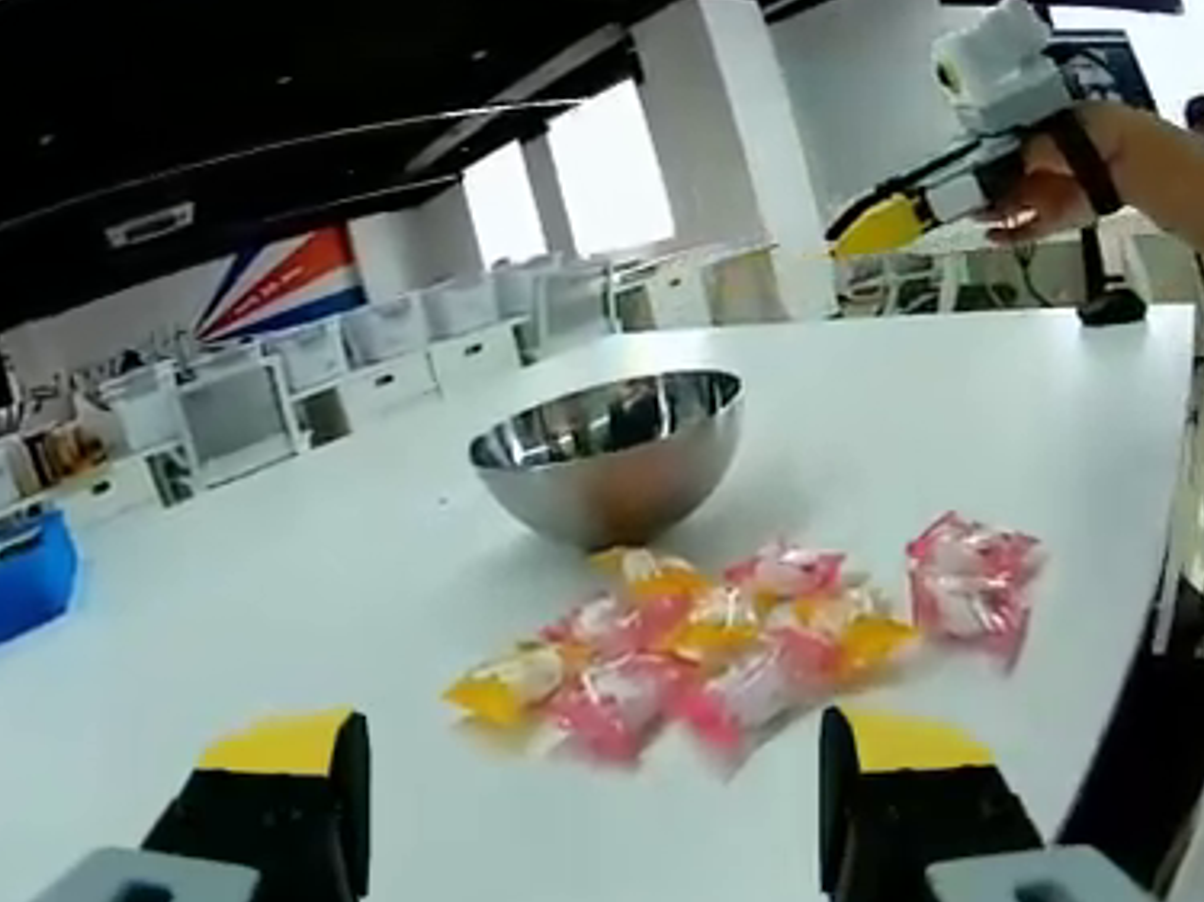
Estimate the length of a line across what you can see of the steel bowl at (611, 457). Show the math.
Physical span ≈ 16.4 cm
Opposite edges: (491, 493), (741, 436)
Span in pixels = √((741 − 491)² + (493 − 436)²) = 256 px
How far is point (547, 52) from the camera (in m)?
4.756
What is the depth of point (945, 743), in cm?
8.3
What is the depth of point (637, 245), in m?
5.288
